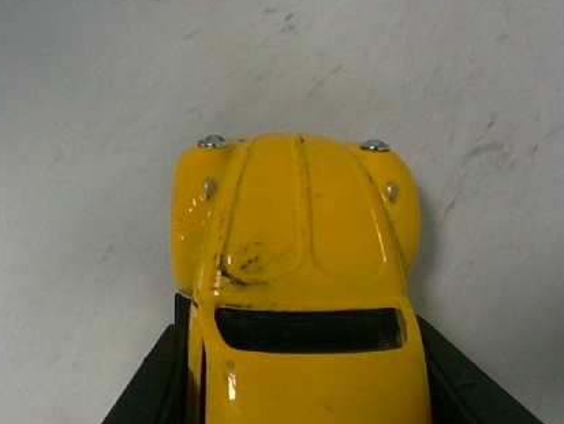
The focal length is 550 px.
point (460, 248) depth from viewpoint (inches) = 5.1
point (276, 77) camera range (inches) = 5.2
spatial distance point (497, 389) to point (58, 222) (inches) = 3.6
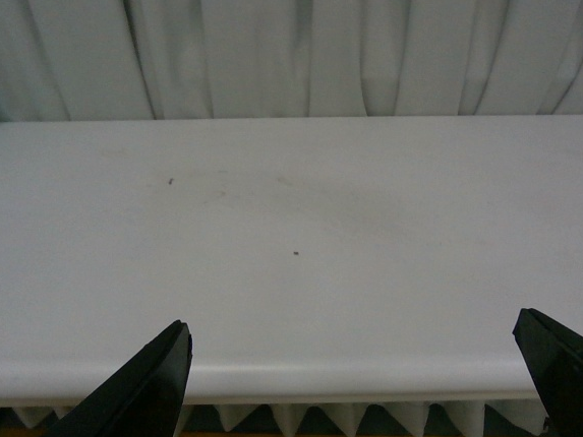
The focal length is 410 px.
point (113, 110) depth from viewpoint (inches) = 25.2
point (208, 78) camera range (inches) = 24.0
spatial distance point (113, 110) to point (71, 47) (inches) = 3.9
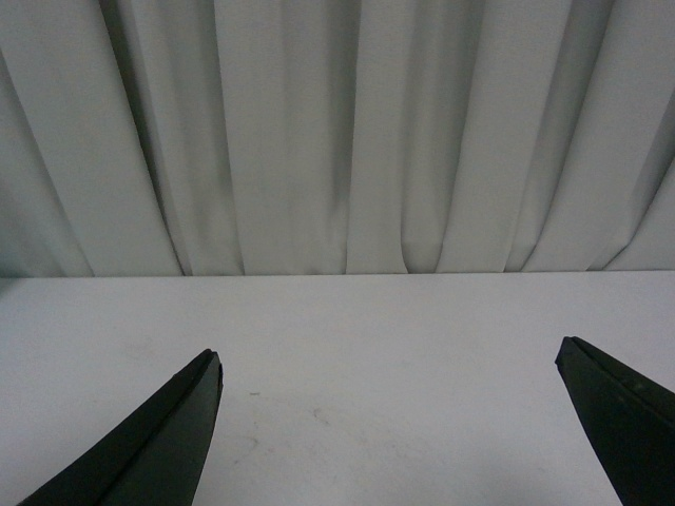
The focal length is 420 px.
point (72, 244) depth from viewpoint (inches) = 22.9
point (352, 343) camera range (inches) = 19.5
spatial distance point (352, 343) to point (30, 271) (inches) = 19.4
